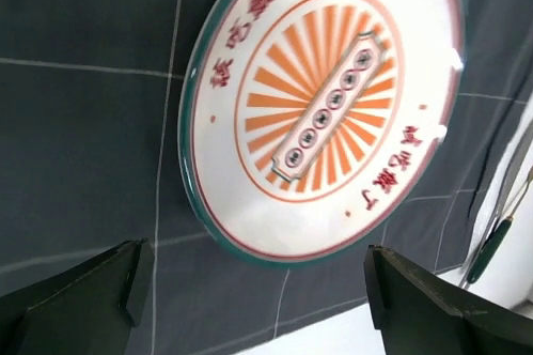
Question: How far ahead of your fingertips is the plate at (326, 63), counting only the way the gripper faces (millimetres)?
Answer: ~127 mm

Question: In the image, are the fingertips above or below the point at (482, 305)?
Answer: Above

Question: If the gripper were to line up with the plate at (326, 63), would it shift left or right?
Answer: Right

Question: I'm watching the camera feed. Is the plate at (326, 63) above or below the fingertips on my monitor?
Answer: Above

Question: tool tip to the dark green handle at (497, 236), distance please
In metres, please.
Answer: ~0.416 m

